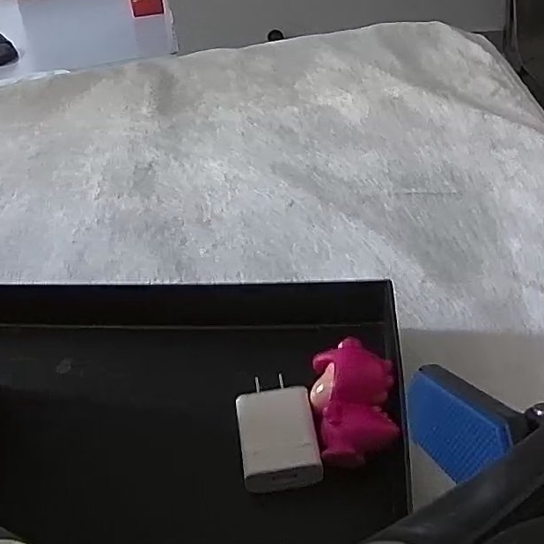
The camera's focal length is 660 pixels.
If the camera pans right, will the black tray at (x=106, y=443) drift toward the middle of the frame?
no

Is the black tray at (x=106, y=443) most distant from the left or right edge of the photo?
right

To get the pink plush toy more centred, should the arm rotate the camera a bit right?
yes

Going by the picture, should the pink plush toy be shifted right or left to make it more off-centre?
right

